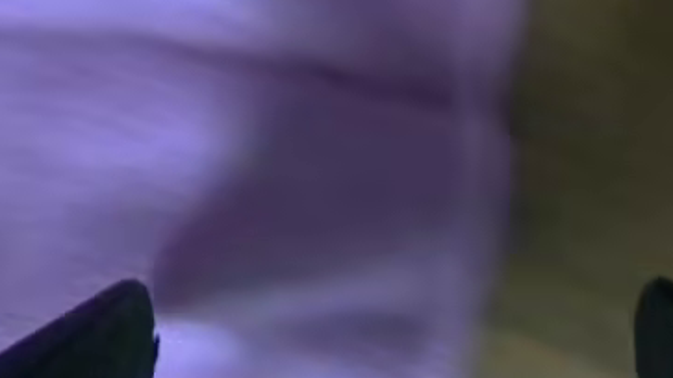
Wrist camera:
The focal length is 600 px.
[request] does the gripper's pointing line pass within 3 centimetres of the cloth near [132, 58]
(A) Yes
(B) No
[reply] (B)
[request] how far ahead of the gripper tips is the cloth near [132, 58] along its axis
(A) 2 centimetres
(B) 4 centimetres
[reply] (B)
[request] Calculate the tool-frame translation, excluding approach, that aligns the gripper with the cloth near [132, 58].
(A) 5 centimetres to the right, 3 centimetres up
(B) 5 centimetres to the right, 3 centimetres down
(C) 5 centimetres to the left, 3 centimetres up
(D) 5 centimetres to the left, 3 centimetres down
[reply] (C)
